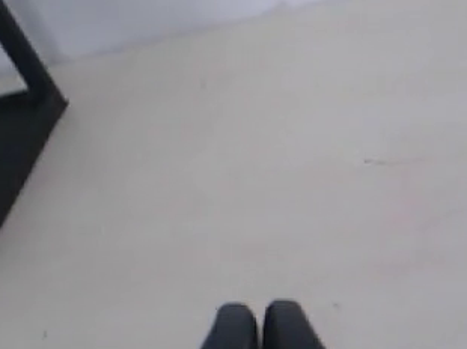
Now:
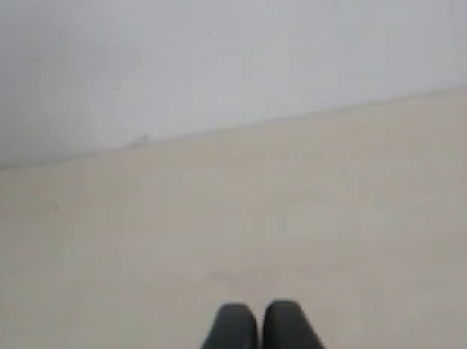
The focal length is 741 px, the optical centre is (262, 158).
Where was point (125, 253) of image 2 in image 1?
[279, 131]
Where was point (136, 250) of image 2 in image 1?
[289, 128]
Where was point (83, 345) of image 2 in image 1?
[253, 225]
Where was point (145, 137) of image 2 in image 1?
[283, 4]
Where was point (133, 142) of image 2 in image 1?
[271, 9]
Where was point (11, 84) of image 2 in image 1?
out of view
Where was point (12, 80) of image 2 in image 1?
out of view
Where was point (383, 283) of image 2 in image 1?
out of view
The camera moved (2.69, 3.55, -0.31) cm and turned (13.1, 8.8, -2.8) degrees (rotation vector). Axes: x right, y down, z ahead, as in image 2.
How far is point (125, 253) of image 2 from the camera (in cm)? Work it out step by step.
In image 1: (279, 131)
Lens distortion: small
Without the rotation = (279, 131) rotated by (-13.1, -8.8, 2.8) degrees = (161, 301)
Parallax in y = 301 − 253 = 48 px
Pixels from centre = 301 − 158 = 143 px
Depth = (focal length × move down − pixels from centre × move ahead) / parallax = (741 × 3.55 − 143 × (-0.31)) / 48 = (2630.55 − (-44.33)) / 48 = 2674.88 / 48 = 55.7 cm
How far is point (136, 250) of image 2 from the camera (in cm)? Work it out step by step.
In image 1: (289, 128)
Lens distortion: small
Without the rotation = (289, 128) rotated by (-13.1, -8.8, 2.8) degrees = (171, 298)
Parallax in y = 298 − 250 = 48 px
Pixels from centre = 298 − 158 = 140 px
Depth = (focal length × move down − pixels from centre × move ahead) / parallax = (741 × 3.55 − 140 × (-0.31)) / 48 = (2630.55 − (-43.4)) / 48 = 2673.95 / 48 = 55.7 cm
